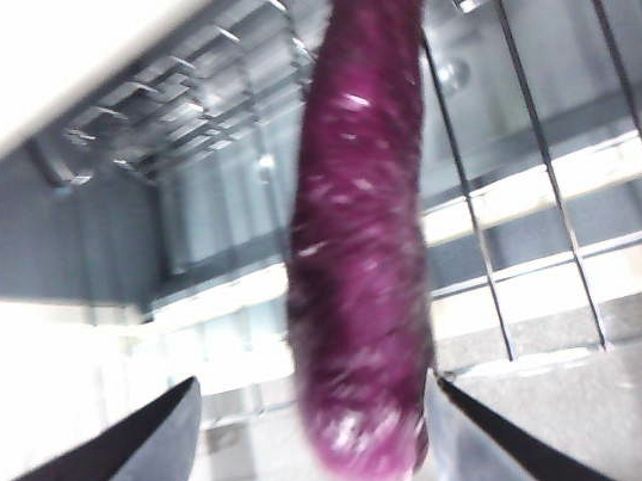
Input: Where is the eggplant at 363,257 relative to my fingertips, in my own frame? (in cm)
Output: Right: 1.0 centimeters, then up: 3.3 centimeters, then forward: 1.5 centimeters
